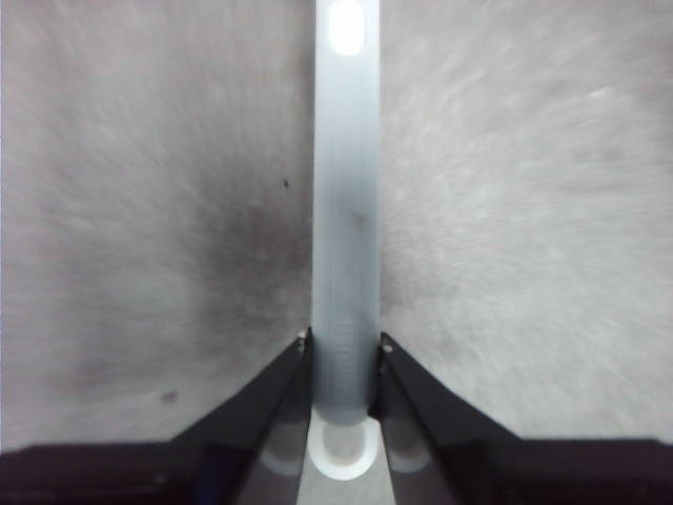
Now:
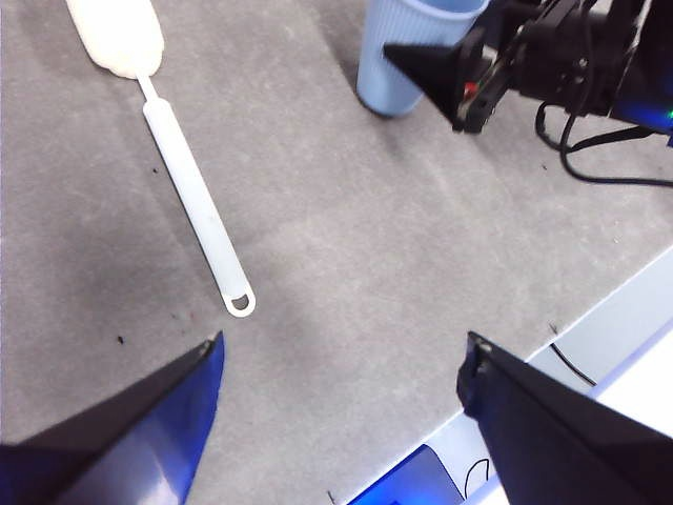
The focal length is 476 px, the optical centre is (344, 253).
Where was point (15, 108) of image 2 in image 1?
[161, 71]
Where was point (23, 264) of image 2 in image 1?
[106, 263]
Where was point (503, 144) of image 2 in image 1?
out of view
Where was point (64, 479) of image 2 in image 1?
on the gripper
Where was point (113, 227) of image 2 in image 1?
[220, 246]
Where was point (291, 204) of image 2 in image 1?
[443, 276]
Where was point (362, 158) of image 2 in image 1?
[554, 237]
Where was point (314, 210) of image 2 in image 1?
[470, 293]
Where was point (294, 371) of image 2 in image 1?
out of view
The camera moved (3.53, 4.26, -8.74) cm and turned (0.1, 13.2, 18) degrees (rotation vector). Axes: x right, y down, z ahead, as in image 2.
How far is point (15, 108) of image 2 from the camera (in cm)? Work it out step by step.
In image 1: (161, 71)
Lens distortion: small
Without the rotation = (161, 71) rotated by (-0.1, -13.2, -18) degrees = (-36, 139)
Shift in x = -36 - 15 = -51 px
Pixels from centre = -36 - 344 = -380 px
Depth = (focal length · move right - pixels from centre · move ahead) / shift = (476 · 3.53 - (-380) · (-8.74)) / (-51) = (1680.28 - 3321.2) / (-51) = -1640.92 / (-51) = 32.2 cm
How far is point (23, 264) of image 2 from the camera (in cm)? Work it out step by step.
In image 1: (106, 263)
Lens distortion: small
Without the rotation = (106, 263) rotated by (-0.1, -13.2, -18) degrees = (-32, 369)
Shift in y = 369 - 264 = 105 px
Pixels from centre = 369 - 253 = 116 px
Depth = (focal length · move down - pixels from centre · move ahead) / shift = (476 · 4.26 - 116 · (-8.74)) / 105 = (2027.76 - (-1013.84)) / 105 = 3041.6 / 105 = 29.0 cm
